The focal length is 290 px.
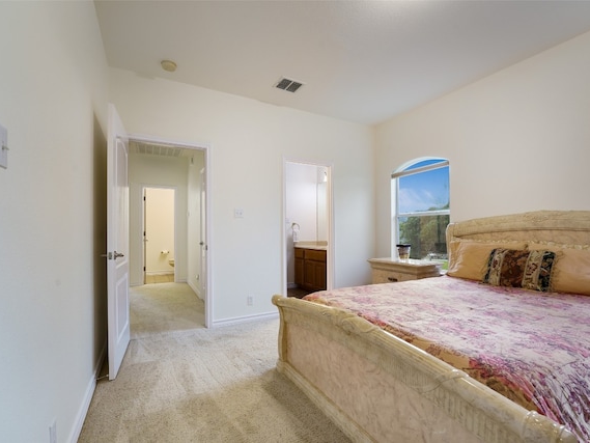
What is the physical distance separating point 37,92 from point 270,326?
2.94 meters

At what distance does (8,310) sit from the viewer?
0.91 metres

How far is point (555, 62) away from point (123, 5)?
3.68 meters

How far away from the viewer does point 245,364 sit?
2443 millimetres

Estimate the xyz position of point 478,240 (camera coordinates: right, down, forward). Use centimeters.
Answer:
(198, 20, 314)

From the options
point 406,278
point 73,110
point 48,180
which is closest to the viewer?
point 48,180

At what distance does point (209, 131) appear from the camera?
3442 mm

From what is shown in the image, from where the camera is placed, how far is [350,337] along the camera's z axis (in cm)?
157

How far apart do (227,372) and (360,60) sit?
309 cm

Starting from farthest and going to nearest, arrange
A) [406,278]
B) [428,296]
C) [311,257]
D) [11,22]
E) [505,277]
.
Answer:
[311,257], [406,278], [505,277], [428,296], [11,22]

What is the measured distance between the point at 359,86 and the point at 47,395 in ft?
11.9

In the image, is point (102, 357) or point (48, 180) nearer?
point (48, 180)

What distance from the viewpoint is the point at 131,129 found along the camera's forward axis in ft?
10.1

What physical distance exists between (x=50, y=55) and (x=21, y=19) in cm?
33

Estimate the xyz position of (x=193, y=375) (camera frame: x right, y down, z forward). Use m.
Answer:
(-0.80, 1.21, 2.27)

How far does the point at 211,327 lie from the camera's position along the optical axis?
333cm

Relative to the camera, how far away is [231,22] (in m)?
2.33

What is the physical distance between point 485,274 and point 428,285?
599 millimetres

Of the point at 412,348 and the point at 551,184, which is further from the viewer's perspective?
the point at 551,184

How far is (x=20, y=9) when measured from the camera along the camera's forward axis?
101 cm

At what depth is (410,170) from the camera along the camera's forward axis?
419cm

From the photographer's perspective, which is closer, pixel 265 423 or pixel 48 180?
pixel 48 180

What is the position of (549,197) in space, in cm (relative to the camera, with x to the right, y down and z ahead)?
(235, -22, 270)
